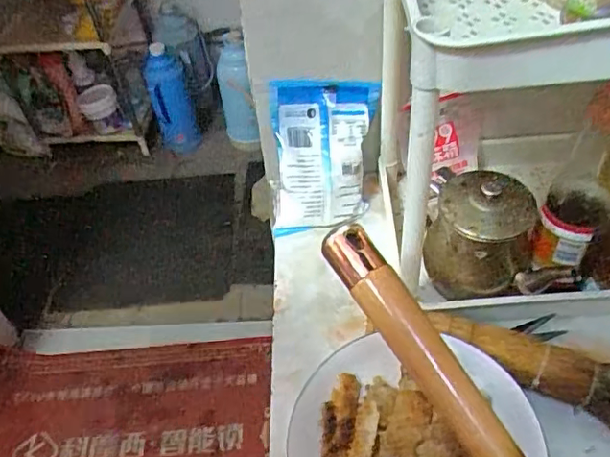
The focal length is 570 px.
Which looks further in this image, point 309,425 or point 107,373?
point 107,373

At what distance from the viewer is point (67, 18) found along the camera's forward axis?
4.888 ft

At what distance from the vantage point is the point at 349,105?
24.09 inches

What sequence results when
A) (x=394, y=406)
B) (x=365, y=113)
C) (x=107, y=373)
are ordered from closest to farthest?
(x=394, y=406) → (x=365, y=113) → (x=107, y=373)

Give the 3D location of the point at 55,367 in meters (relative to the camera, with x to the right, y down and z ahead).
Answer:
(-0.593, 0.329, 1.358)

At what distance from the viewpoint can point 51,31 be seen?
151.6cm

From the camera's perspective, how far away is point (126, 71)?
5.480 feet

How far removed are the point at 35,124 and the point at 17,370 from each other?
2.740 ft

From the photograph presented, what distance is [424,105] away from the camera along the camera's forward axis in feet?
1.210

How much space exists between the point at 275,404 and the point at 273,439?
34mm

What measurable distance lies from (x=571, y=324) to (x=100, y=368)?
113.8 centimetres

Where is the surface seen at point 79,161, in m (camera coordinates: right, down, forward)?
(-0.771, -0.228, 1.951)

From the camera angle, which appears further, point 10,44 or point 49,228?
point 49,228

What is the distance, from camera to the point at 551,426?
0.473m

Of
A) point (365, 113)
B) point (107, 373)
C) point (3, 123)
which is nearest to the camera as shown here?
point (365, 113)

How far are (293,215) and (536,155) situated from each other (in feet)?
0.972

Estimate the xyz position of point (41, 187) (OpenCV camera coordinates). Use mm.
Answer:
(-888, -138, 1929)

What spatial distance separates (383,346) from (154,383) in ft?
3.119

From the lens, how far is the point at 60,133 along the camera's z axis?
185.4cm

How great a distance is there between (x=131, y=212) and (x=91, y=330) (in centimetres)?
48.7

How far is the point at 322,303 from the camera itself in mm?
571

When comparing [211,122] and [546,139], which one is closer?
[546,139]

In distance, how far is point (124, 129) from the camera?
1.861 meters
